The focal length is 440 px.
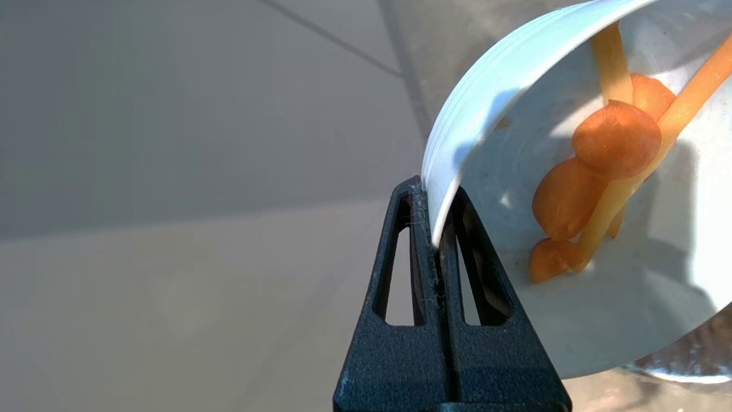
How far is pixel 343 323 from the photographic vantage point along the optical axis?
1.091 feet

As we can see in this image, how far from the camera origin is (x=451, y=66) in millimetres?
680

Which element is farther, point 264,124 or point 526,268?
point 264,124

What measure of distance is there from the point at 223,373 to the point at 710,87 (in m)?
0.25

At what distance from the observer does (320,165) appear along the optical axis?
37.6cm

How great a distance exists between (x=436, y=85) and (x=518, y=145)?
551mm

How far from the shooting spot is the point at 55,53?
8.57 inches

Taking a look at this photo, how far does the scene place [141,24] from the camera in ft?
0.87

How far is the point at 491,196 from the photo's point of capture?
0.584ft

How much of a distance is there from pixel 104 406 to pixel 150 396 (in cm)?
2.0

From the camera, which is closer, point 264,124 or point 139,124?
point 139,124

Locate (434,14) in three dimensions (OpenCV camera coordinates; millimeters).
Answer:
(109, -305, 696)

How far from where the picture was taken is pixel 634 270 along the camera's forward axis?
18.0 cm

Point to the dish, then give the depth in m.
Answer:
[698, 268], 0.165 m

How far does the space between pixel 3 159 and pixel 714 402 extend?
2.290 ft

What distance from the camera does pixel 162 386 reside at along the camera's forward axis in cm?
20.7

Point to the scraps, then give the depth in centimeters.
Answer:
(614, 141), 14.9 centimeters

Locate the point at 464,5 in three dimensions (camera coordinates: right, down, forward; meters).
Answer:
(0.152, -0.310, 0.671)

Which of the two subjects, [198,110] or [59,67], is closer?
[59,67]
